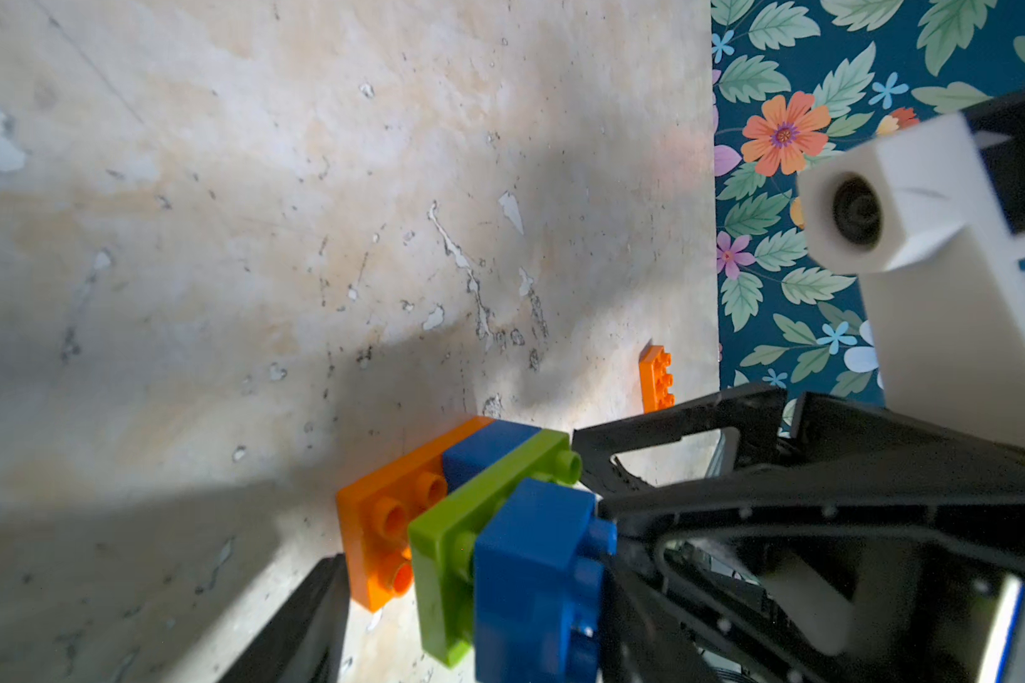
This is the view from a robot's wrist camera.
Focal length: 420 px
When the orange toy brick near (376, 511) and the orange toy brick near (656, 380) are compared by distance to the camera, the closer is the orange toy brick near (376, 511).
